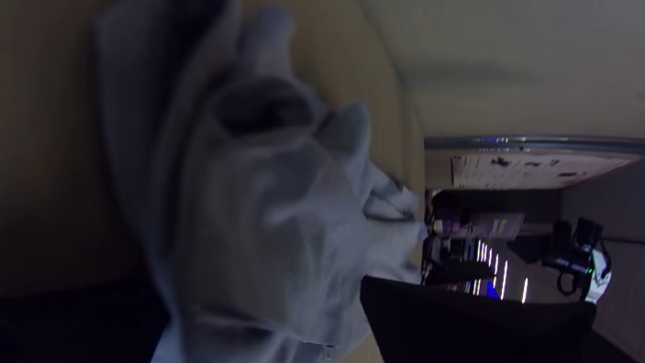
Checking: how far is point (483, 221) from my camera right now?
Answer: Approx. 4132 mm
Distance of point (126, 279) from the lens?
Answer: Approx. 85 mm
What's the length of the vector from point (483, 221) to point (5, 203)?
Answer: Approx. 4780 mm
